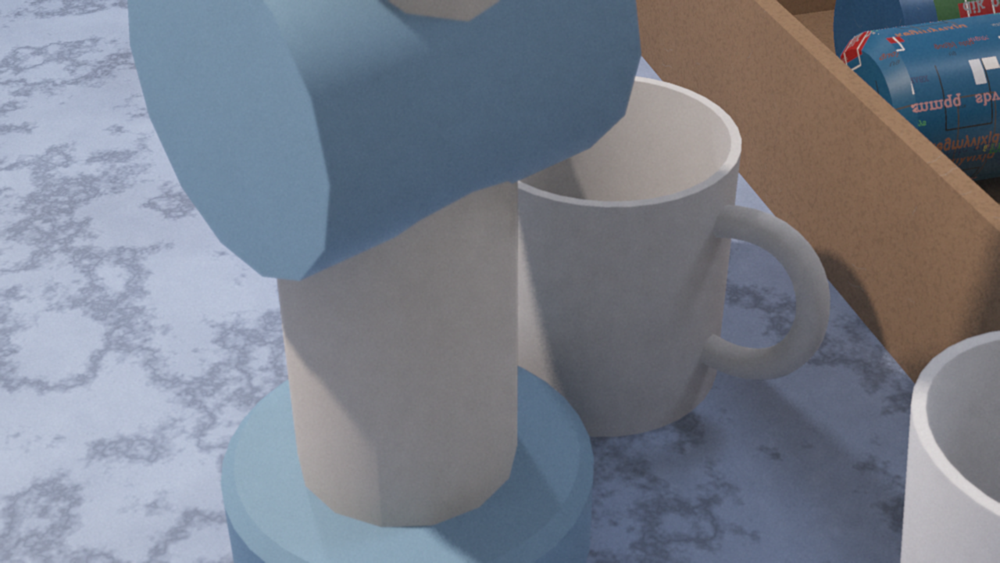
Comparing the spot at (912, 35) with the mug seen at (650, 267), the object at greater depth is the spot at (912, 35).
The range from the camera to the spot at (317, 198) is two hundred seventy-three millimetres.
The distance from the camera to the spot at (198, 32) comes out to two hundred eighty-six millimetres.
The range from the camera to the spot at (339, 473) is three hundred fifty-five millimetres.
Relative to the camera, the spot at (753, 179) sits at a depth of five hundred fifty-eight millimetres.
